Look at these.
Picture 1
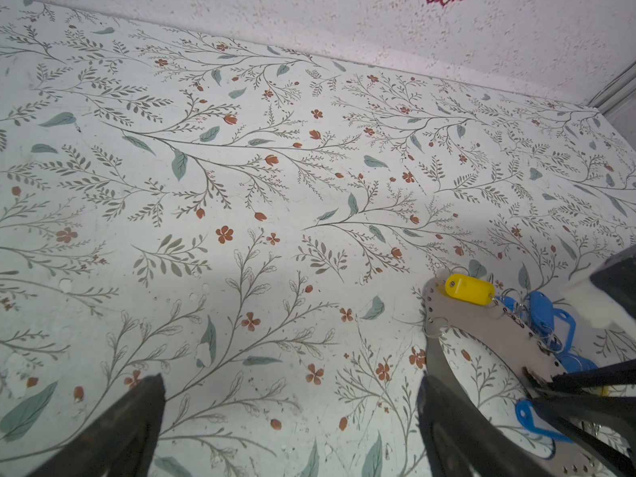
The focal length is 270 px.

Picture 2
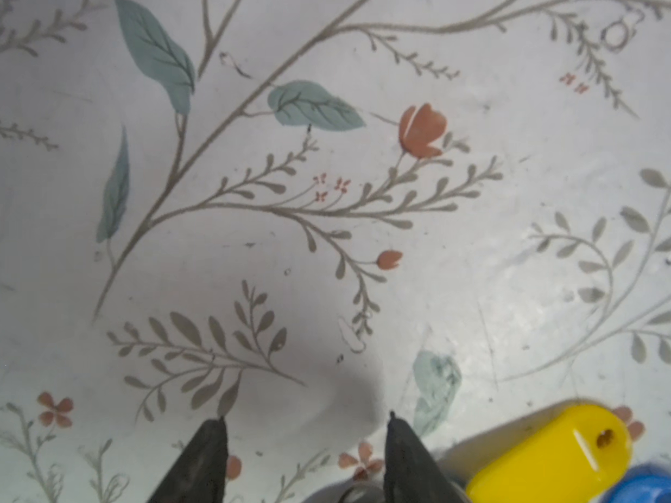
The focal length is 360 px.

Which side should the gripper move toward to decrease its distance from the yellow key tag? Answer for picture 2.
Right
